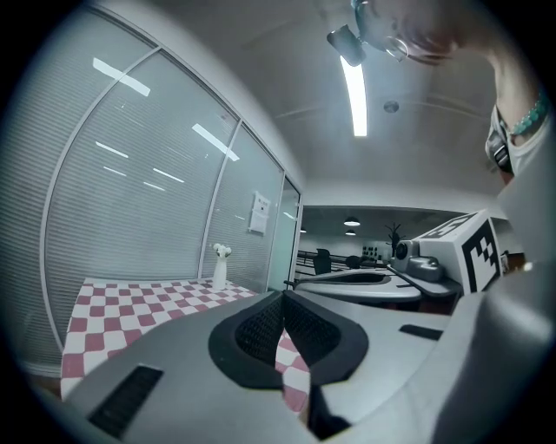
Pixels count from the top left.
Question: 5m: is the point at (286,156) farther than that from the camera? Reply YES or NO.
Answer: NO

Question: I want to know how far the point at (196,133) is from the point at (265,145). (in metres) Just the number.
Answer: 0.94

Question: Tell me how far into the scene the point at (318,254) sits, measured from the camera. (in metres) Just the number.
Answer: 2.28

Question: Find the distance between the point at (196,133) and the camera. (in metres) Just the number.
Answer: 0.82

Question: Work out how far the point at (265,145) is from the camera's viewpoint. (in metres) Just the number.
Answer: 1.57

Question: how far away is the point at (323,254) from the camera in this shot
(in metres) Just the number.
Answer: 2.30

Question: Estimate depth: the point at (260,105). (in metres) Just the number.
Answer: 1.41

